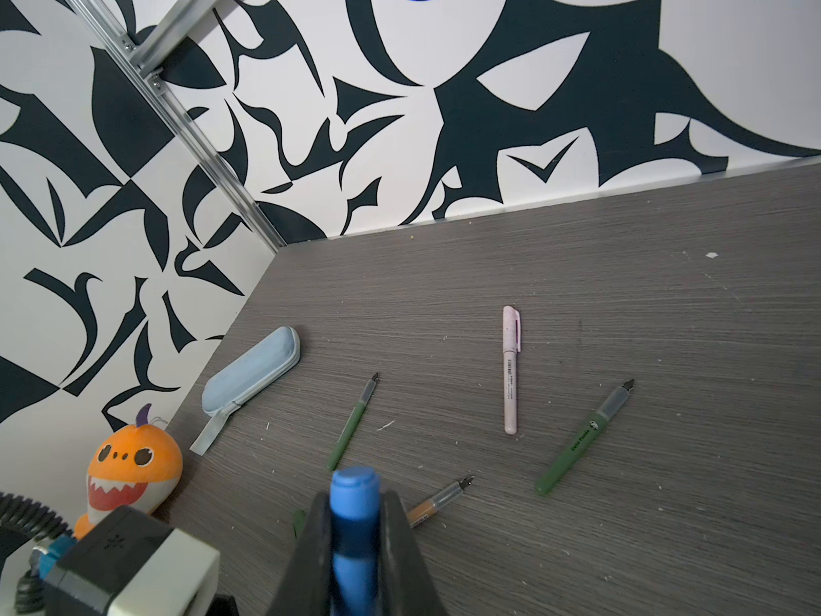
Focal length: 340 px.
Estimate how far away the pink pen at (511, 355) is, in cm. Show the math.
Actual size: about 13.4 cm
Opposite edges: (511, 306), (511, 434)
Size in the image = 434 - 306 = 128 px
Distance from the camera = focal length * actual size / size in the image = 340 * 13.4 / 128 = 35.6 cm
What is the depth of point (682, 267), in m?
0.340
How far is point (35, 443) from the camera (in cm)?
52.9
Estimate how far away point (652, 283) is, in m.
0.344
